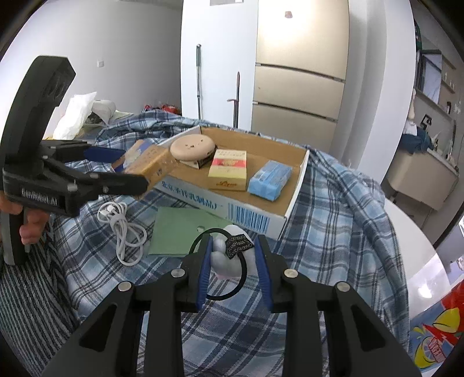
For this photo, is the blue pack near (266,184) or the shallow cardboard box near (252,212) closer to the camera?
The shallow cardboard box.

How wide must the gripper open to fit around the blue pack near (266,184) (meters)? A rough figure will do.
0.05 m.

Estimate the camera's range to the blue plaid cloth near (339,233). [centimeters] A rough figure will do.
21 cm.

